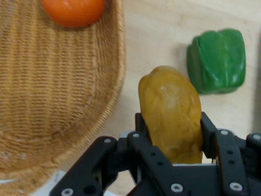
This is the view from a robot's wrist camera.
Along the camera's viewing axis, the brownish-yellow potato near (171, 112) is 16.8 centimetres out.
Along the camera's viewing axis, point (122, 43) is 29.2 centimetres out.
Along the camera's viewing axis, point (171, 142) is 16.5 centimetres out.
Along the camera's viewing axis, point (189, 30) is 37.8 centimetres out.
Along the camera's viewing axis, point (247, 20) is 37.8 centimetres out.
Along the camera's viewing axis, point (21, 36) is 38.8 centimetres out.
